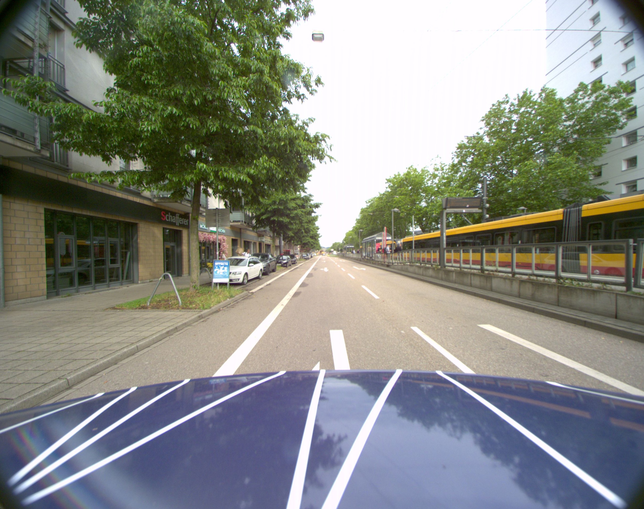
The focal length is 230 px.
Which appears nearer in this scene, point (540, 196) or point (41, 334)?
point (41, 334)

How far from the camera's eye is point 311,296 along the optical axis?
888 centimetres

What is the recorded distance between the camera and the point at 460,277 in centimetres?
871

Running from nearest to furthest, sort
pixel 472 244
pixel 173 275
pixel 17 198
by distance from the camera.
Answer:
pixel 17 198 < pixel 173 275 < pixel 472 244

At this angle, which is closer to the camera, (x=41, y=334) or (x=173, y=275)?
(x=41, y=334)

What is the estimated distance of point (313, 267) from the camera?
25.4 metres

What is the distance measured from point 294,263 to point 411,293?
2726 cm

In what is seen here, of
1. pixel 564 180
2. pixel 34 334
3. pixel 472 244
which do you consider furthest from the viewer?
pixel 564 180

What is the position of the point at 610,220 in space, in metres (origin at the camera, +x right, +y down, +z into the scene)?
(11.23, -1.43, 8.85)

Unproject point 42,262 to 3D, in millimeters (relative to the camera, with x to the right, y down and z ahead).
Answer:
(-8930, 178, 7179)

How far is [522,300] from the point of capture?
596 centimetres

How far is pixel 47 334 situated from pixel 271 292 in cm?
646

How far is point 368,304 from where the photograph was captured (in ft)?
23.7

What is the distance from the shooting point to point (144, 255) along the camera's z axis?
37.1 feet

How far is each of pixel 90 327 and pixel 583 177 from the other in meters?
42.2

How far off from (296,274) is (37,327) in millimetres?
14061

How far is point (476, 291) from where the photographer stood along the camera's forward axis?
7.83 meters

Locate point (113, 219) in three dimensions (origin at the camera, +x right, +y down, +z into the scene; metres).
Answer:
(-8.98, -1.61, 9.66)

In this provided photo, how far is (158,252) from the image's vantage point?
1225cm

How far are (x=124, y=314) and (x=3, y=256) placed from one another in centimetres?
383

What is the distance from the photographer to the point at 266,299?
28.6ft

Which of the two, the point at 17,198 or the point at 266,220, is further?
the point at 266,220

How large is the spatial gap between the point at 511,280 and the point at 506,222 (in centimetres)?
957
